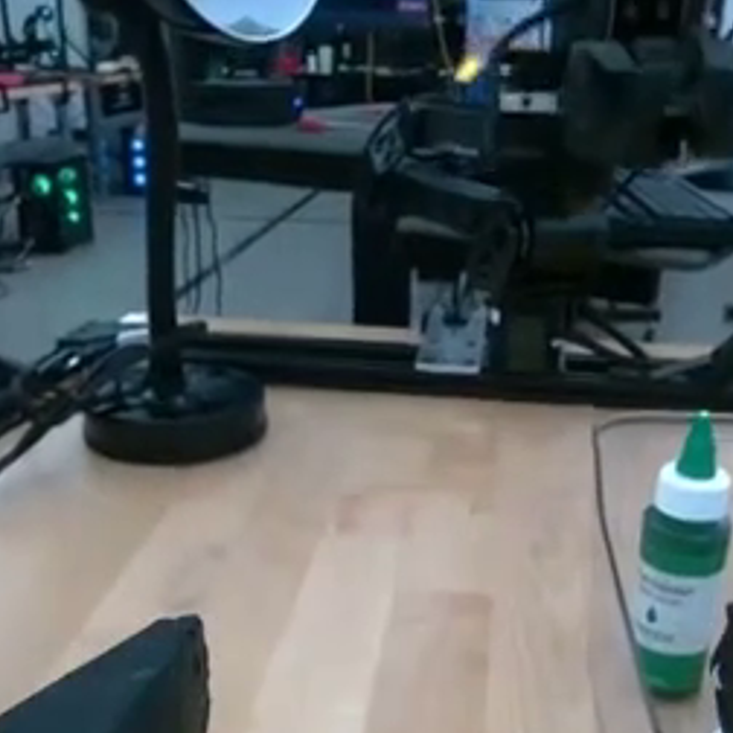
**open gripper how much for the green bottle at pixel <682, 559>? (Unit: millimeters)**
33 mm

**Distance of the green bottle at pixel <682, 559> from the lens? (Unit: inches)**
14.6 in

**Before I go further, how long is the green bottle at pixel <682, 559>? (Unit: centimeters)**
12.0 cm

